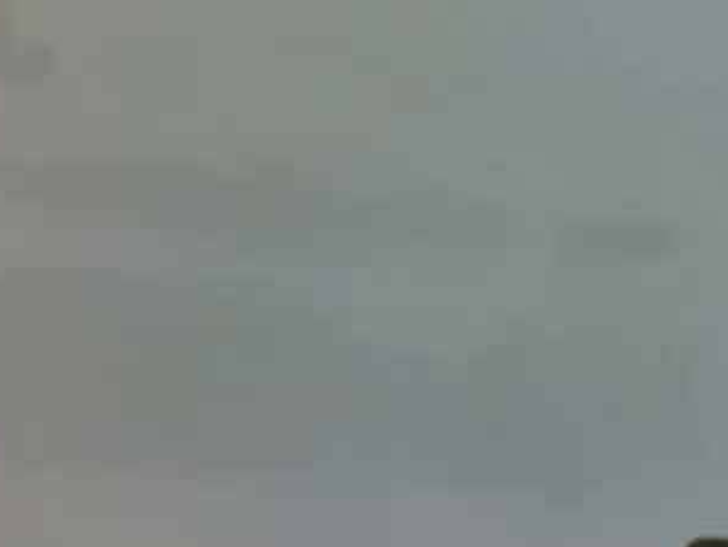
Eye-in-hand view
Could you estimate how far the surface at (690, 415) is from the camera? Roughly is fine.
50cm
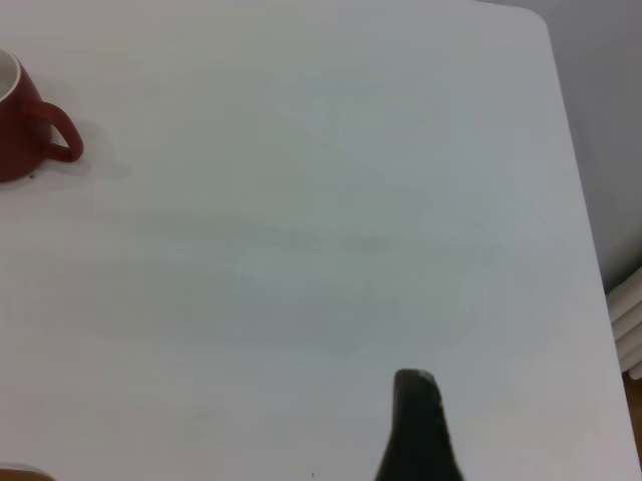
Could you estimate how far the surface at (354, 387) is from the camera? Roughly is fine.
48cm
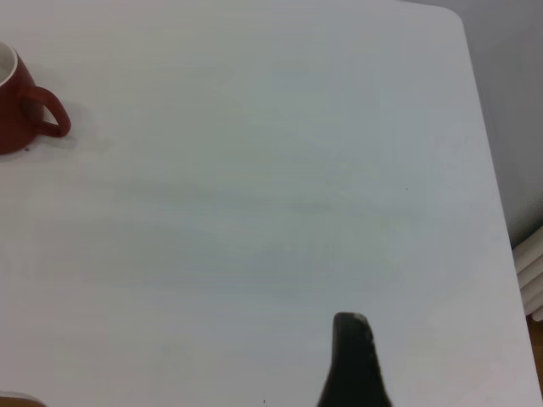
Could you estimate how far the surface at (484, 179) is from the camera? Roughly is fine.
58cm
